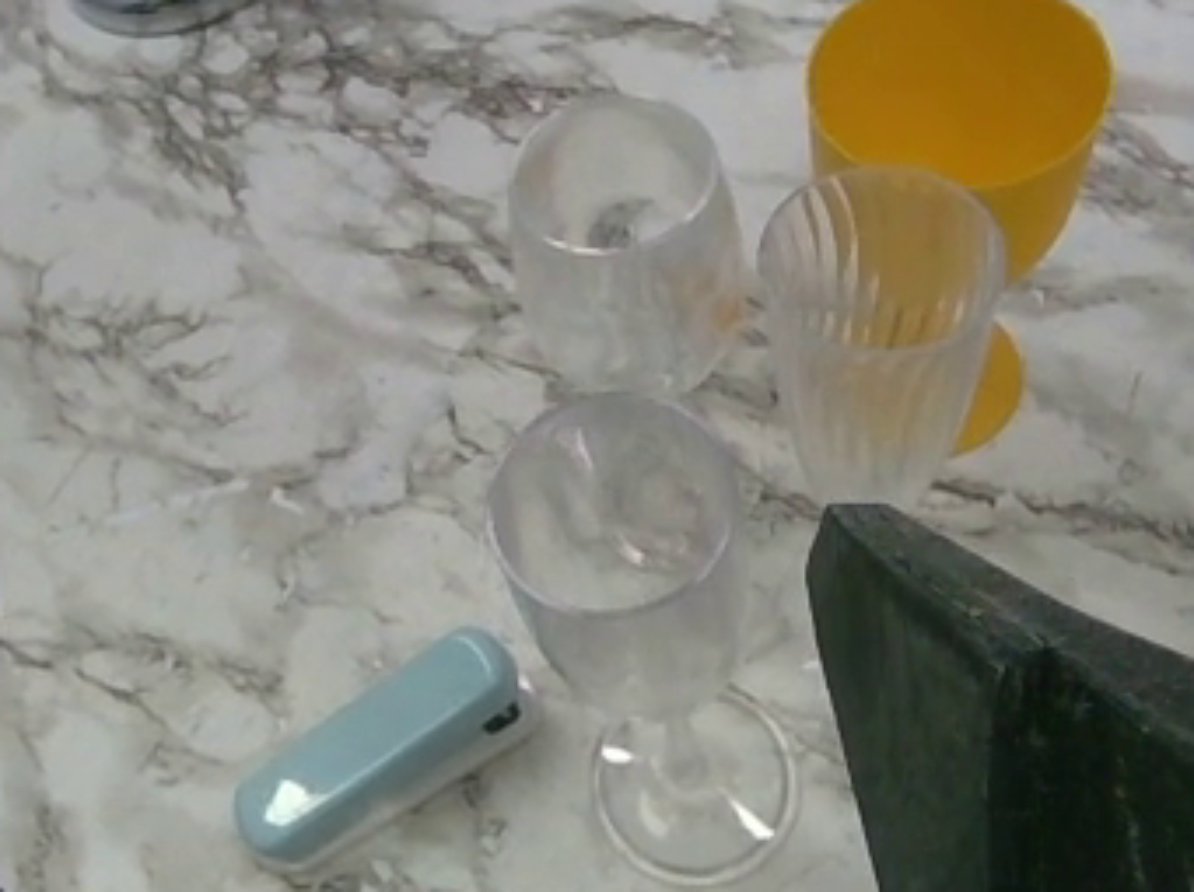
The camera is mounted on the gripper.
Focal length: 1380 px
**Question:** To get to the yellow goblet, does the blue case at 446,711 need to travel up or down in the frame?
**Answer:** up

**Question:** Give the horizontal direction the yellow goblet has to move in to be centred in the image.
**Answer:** left

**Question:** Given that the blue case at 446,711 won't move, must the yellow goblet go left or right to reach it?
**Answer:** left

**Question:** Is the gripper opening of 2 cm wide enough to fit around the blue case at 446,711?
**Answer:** no

